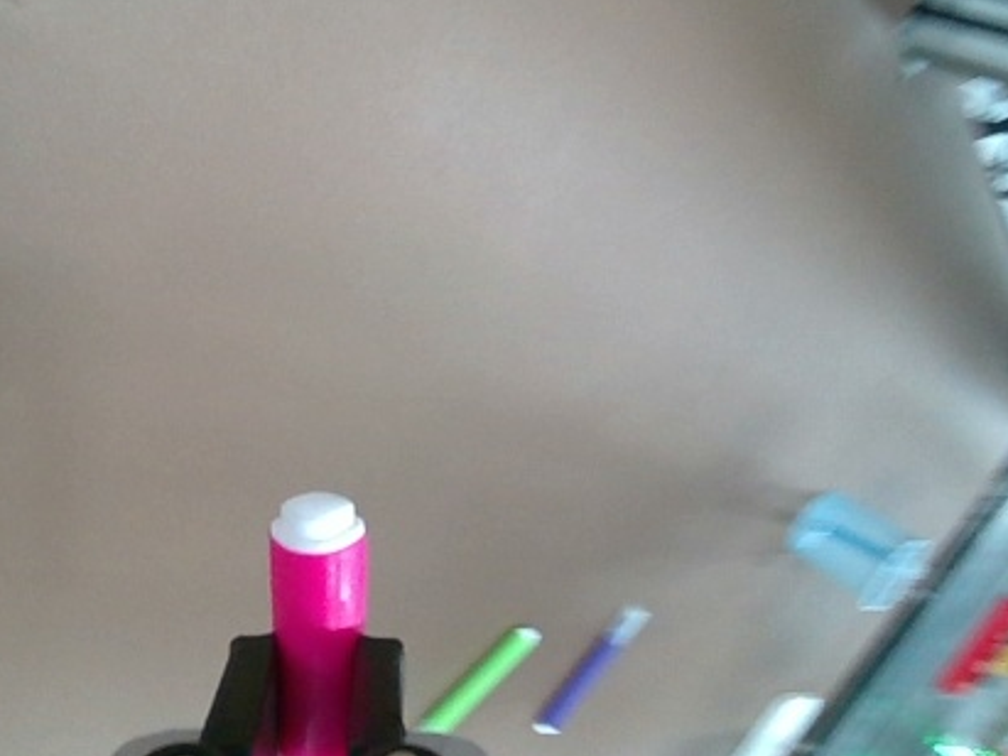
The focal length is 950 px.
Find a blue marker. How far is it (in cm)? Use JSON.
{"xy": [624, 629], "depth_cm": 82.9}
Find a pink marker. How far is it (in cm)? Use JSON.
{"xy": [320, 546], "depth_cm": 14.3}
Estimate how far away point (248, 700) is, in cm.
13.8
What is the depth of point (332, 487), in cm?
48.1
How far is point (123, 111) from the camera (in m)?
0.31
